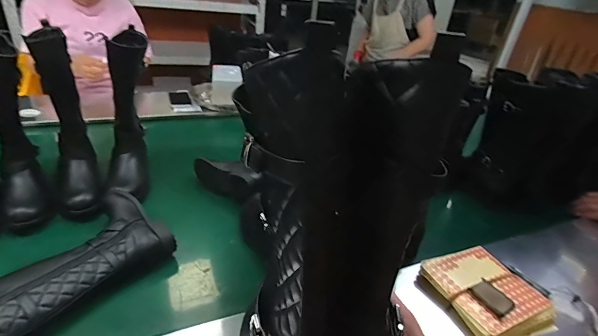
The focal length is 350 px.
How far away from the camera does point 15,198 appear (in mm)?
701

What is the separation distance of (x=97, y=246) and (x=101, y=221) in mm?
132

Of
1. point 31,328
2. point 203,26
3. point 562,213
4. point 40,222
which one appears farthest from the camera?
point 203,26

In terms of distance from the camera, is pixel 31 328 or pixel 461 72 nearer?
pixel 461 72

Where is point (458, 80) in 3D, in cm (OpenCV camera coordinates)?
(9.5, -5.2, 21.1)

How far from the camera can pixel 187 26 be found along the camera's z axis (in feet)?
7.397

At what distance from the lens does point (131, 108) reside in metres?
0.845

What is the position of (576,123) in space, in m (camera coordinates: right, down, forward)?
(0.749, -0.120, 0.959)

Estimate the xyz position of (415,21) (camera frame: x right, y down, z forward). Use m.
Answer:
(0.602, -0.757, 1.838)

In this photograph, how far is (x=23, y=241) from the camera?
27.40 inches

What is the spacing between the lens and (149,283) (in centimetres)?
66.8

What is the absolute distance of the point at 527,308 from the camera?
0.616 meters

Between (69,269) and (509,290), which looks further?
(509,290)

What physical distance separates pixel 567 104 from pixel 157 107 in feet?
4.185

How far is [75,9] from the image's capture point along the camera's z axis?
53.32 inches

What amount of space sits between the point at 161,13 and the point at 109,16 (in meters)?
0.883

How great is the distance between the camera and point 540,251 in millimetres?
1649

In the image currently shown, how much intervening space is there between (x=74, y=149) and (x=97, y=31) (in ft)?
2.848

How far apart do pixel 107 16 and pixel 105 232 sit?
1128 millimetres

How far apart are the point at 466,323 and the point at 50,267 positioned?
696 millimetres

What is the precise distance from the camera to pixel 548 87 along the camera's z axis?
87.1 cm

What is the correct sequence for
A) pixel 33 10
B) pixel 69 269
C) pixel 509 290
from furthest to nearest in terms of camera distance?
pixel 33 10
pixel 509 290
pixel 69 269

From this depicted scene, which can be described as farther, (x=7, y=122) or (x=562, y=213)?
(x=562, y=213)
